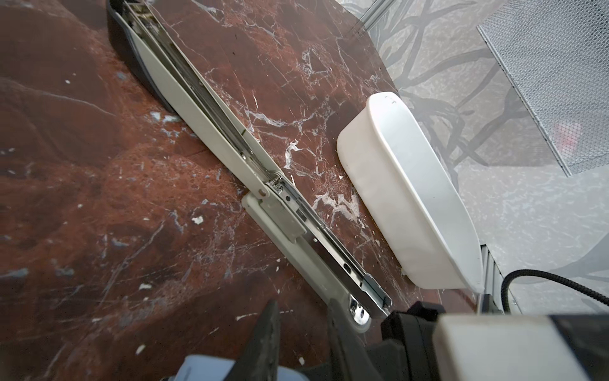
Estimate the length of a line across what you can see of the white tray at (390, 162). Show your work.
Real size ~ 21.0 cm
Edges: (361, 111), (461, 288)
Size in pixels = sqrt((461 - 361)**2 + (288 - 111)**2) = 203 px
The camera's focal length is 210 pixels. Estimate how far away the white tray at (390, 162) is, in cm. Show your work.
Depth = focal length * real size / size in pixels = 210 * 21.0 / 203 = 21.7 cm
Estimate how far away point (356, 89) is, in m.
0.41
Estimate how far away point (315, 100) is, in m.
0.29
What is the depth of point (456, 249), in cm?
31.1
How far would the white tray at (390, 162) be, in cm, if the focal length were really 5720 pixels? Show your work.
Depth = focal length * real size / size in pixels = 5720 * 21.0 / 203 = 591.7 cm
